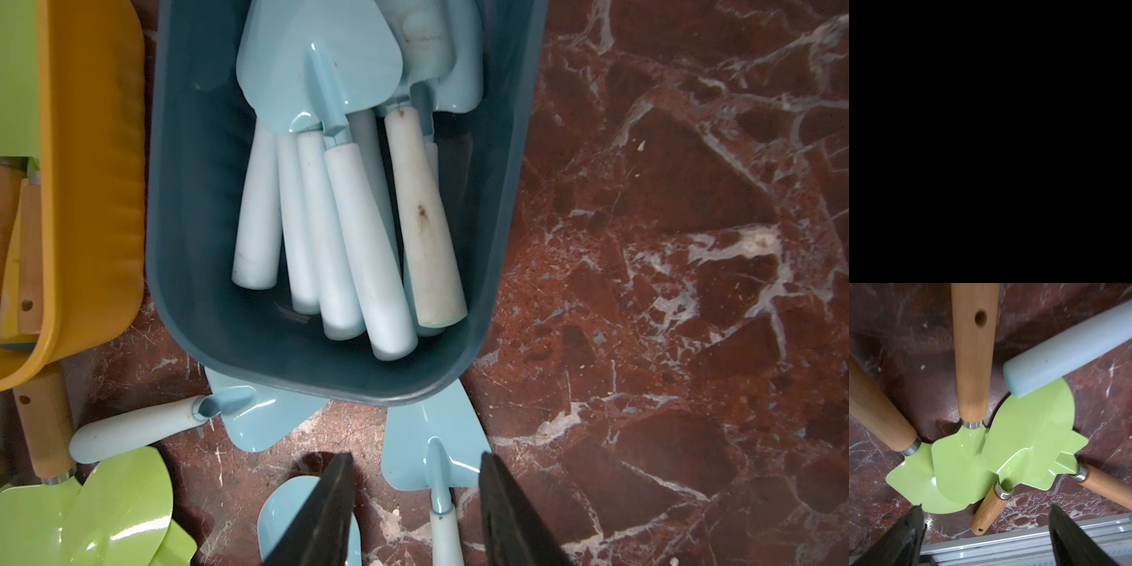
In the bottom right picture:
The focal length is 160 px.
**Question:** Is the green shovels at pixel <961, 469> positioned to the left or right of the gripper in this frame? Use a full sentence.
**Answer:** Relative to the end effector, the green shovels at pixel <961, 469> falls on the left.

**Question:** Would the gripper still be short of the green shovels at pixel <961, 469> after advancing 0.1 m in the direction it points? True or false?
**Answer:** false

